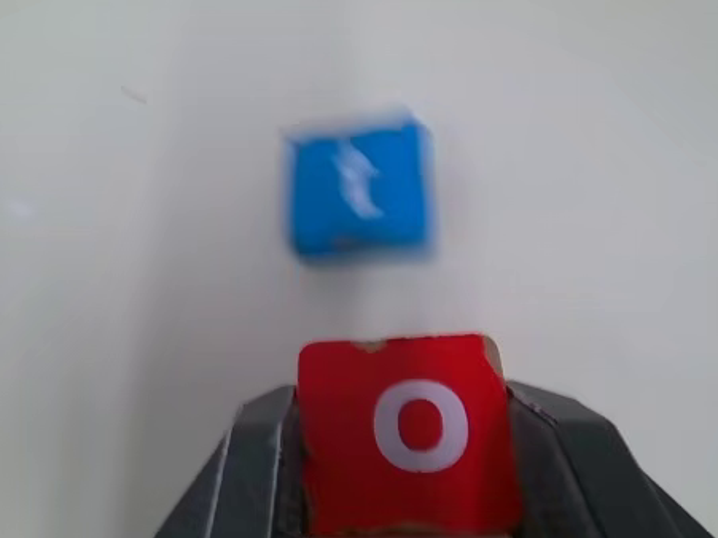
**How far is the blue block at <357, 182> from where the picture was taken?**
It's roughly 132 mm from the lens.

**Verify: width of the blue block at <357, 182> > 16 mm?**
yes

